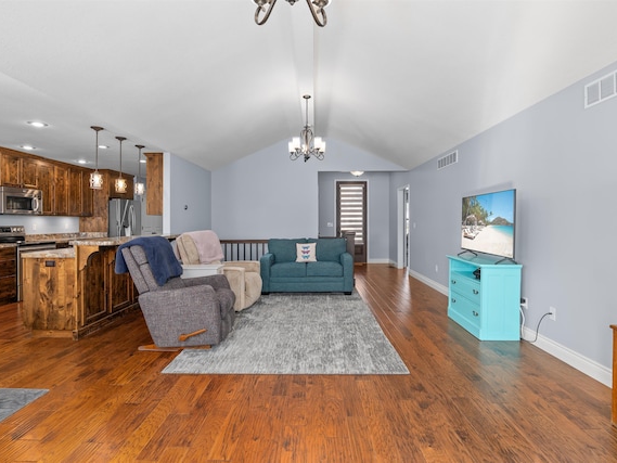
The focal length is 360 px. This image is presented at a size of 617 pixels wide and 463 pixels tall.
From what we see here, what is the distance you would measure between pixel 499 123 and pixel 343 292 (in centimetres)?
316

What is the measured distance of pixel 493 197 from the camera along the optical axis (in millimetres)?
3781

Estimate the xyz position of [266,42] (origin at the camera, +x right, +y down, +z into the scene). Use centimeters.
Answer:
(-41, -181, 342)

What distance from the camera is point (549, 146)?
10.5 feet

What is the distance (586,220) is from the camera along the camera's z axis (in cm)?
278

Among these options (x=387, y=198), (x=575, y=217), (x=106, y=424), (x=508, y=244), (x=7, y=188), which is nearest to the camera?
(x=106, y=424)

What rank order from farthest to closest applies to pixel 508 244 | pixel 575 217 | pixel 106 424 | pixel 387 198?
pixel 387 198, pixel 508 244, pixel 575 217, pixel 106 424

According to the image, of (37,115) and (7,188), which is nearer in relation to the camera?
(37,115)

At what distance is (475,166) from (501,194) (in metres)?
1.14

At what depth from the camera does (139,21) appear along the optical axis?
2.56m

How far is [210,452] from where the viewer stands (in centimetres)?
181

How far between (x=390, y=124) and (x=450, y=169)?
115cm

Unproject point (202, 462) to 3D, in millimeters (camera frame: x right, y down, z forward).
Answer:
(-518, 1126, 1736)

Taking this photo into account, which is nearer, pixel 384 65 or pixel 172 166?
pixel 384 65

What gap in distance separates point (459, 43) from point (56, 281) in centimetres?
436

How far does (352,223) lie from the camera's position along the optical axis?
9.64m

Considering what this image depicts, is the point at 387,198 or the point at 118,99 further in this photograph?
the point at 387,198

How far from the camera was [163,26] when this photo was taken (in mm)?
2704

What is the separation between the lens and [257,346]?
3.31 m

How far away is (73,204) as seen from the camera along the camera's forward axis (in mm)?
6375

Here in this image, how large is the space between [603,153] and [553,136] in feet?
1.90

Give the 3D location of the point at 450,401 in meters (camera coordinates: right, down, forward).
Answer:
(0.92, 1.10, 2.31)

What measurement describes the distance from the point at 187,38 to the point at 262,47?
31.6 inches
